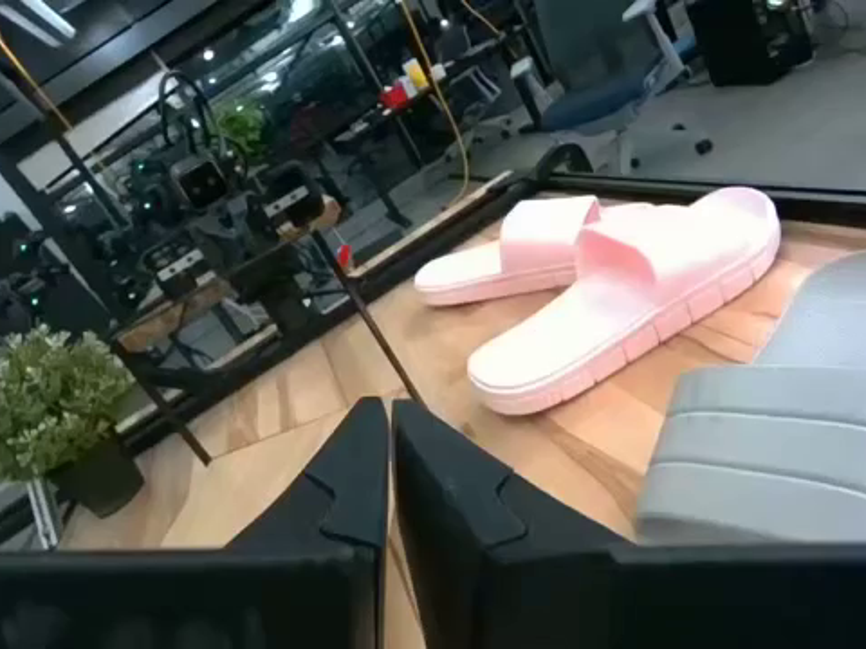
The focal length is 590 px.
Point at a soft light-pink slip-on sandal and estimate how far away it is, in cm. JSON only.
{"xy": [670, 260], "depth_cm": 36.9}
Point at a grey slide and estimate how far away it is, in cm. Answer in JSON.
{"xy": [787, 462], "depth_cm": 20.1}
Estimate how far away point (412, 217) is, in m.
4.725
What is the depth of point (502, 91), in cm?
490.0
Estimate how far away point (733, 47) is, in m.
3.071
